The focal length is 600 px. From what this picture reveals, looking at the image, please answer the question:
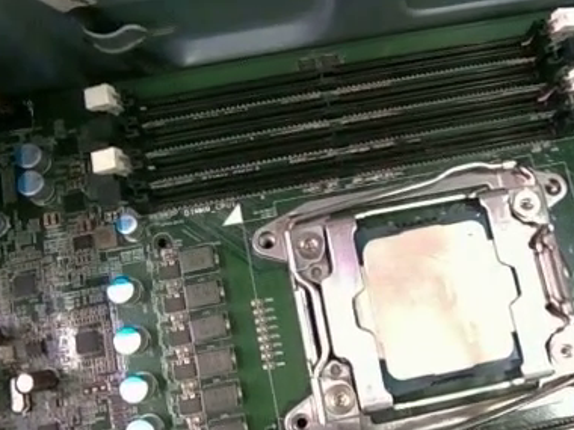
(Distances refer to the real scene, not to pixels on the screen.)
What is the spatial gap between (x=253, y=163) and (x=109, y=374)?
0.078 meters

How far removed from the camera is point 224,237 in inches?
7.47

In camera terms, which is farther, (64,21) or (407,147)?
(407,147)

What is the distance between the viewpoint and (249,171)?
191 mm

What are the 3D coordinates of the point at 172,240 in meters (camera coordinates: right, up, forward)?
(-0.035, -0.008, 0.190)

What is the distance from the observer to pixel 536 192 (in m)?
0.184

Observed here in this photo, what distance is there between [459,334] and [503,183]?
0.051m

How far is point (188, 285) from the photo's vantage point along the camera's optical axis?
18.0cm

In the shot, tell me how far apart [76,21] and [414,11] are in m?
0.104

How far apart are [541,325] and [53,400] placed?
0.146 metres

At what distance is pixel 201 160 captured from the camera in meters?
0.193

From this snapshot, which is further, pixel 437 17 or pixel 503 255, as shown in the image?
pixel 437 17

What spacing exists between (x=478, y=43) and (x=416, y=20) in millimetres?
22

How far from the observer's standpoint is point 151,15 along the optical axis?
7.06 inches

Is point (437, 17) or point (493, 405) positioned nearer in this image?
point (493, 405)

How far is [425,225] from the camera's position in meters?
0.183

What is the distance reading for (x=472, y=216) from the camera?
0.184 m

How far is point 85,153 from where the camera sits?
0.198 metres

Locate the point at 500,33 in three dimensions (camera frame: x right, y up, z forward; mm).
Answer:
(73, 62, 202)

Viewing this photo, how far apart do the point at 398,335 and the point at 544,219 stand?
0.195 feet

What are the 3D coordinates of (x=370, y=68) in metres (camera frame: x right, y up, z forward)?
(0.028, 0.048, 0.198)
